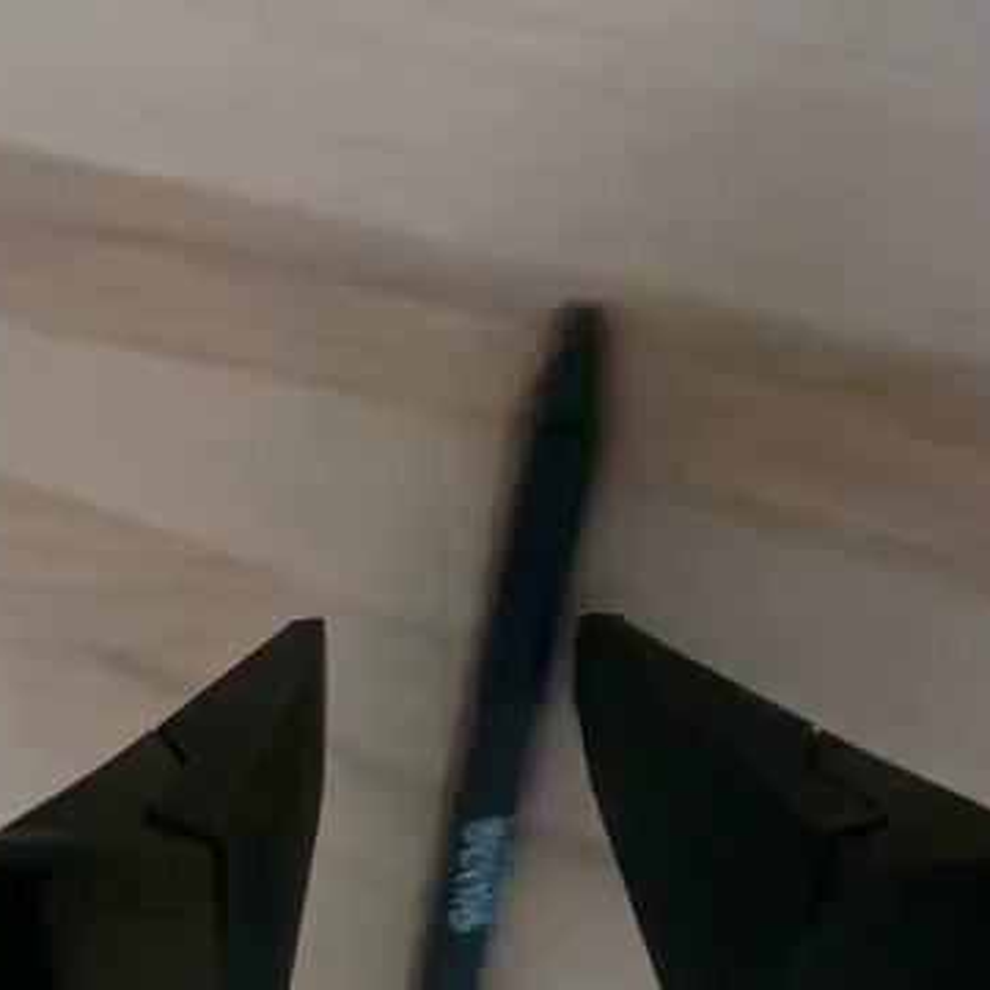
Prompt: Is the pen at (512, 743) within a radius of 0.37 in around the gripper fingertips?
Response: no

